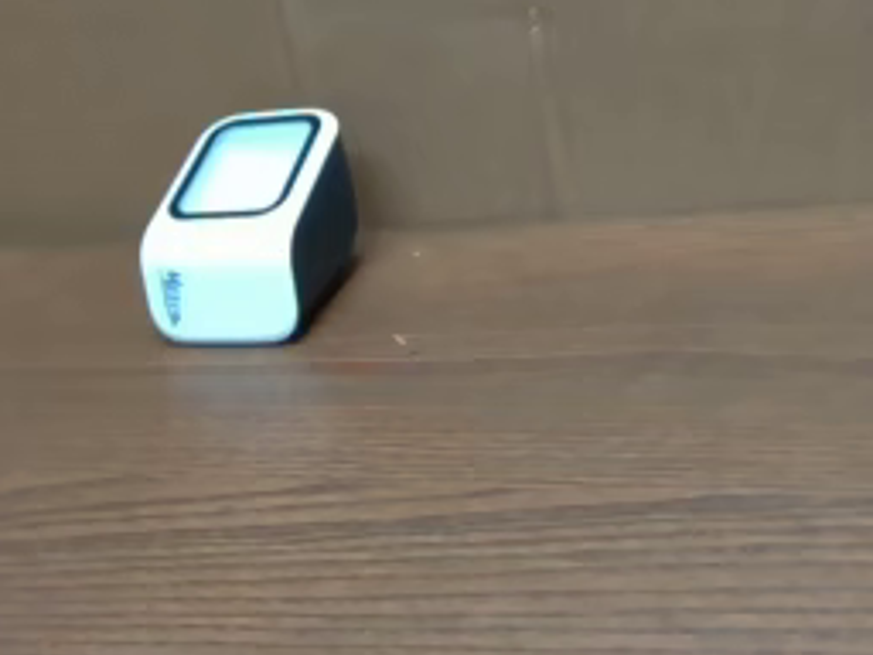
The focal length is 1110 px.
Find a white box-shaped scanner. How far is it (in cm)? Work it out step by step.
Pixel: (250, 237)
Edges: (148, 226), (356, 226)
Size in pixels = 356 - 148 = 208 px
True size ~ 11.4 cm
Distance = focal length * true size / size in pixels = 1110 * 11.4 / 208 = 60.8 cm
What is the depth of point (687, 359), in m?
0.487
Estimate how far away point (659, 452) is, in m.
0.429
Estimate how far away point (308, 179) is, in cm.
57.8
